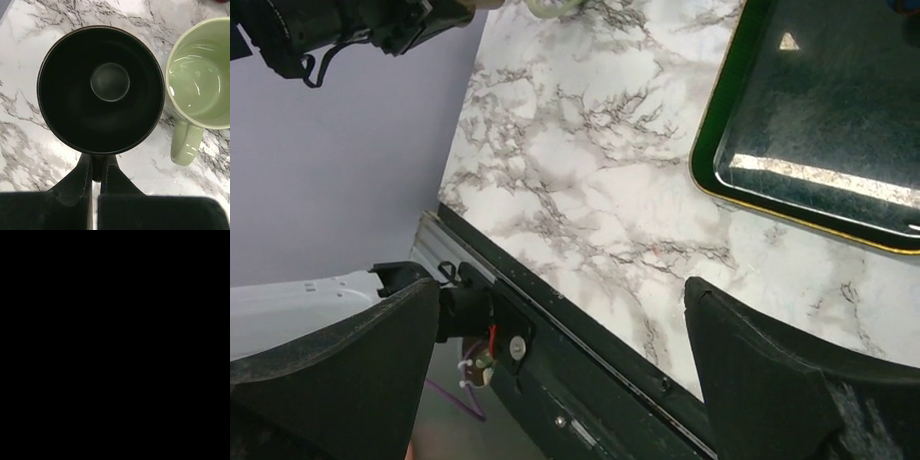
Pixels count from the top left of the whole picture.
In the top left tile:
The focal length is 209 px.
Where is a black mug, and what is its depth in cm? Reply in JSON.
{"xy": [100, 90], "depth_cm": 14.1}
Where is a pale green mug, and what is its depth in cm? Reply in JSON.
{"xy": [220, 69], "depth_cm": 23.4}
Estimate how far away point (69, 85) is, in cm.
12.5
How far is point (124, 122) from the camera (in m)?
0.130
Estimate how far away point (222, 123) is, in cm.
17.5
